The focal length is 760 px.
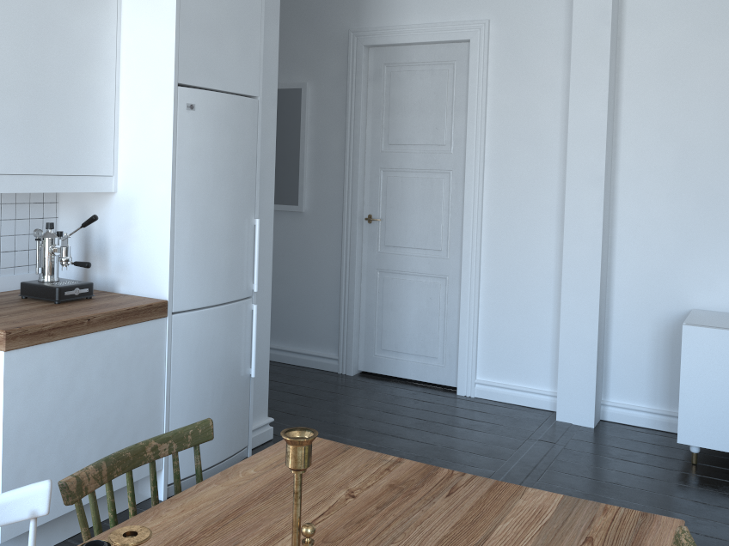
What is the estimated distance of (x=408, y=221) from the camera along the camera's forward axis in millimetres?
5255

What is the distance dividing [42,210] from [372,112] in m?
2.52

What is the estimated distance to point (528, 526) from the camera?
66.0 inches

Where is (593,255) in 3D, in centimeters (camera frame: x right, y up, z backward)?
(134, 10, -443)

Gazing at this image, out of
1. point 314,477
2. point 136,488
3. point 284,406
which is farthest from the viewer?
point 284,406

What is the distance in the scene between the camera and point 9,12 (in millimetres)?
2811

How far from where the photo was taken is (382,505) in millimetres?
1759

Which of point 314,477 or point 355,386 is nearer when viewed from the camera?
point 314,477

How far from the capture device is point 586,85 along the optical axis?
4333 mm

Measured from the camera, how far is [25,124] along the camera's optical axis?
293 centimetres

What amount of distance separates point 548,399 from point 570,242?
104cm

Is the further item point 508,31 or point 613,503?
point 508,31

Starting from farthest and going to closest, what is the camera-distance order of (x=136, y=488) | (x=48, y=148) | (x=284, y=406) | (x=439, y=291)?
(x=439, y=291) > (x=284, y=406) > (x=136, y=488) > (x=48, y=148)

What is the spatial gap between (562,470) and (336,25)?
3.33 metres

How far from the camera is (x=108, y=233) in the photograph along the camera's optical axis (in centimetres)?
343

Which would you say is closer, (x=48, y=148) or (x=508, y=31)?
(x=48, y=148)

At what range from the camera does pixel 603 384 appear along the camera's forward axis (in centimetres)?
469

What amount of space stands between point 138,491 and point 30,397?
2.73ft

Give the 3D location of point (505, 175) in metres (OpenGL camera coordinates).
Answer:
(0.91, 0.63, -4.83)

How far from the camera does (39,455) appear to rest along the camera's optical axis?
281 centimetres

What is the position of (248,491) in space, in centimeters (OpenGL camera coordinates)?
(-27, -50, -180)

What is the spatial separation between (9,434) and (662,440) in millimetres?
3375

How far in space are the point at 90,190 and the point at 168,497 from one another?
54.6 inches
